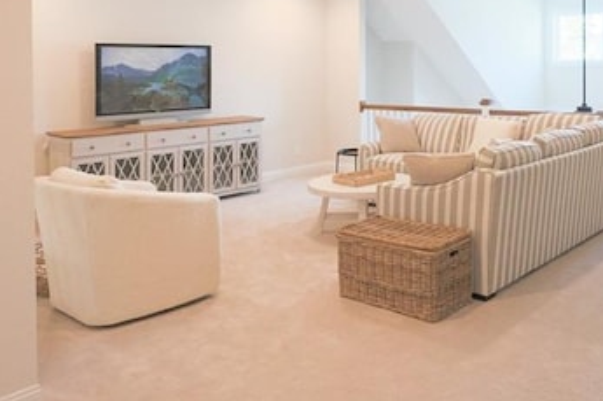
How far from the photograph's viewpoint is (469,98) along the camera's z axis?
10.5 m

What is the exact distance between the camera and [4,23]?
2.77m

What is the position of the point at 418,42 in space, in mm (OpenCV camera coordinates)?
(1630, -2180, 9828)

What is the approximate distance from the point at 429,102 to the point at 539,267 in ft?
20.0

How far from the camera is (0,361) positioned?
2895 millimetres

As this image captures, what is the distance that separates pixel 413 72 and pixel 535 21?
8.43 ft

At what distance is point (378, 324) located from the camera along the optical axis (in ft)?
12.4

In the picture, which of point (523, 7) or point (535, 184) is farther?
point (523, 7)

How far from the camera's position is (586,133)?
529 cm

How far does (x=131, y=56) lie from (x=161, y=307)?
12.3 ft

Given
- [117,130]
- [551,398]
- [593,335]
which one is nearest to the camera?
[551,398]

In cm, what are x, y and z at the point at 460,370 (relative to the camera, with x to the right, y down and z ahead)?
(72, 77, 316)

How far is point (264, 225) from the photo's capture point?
639 centimetres

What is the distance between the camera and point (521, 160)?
4329 mm

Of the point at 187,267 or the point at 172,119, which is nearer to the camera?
the point at 187,267

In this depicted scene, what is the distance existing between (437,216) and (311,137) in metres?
5.05

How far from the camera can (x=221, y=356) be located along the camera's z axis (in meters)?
3.46

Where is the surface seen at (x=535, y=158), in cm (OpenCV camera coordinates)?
(152, -27, 451)

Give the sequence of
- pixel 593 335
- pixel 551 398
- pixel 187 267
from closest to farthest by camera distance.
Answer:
1. pixel 551 398
2. pixel 593 335
3. pixel 187 267

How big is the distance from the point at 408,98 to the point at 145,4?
4217 mm

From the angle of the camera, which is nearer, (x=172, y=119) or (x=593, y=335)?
(x=593, y=335)

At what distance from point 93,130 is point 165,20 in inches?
59.9

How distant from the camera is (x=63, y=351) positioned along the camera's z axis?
11.8 feet
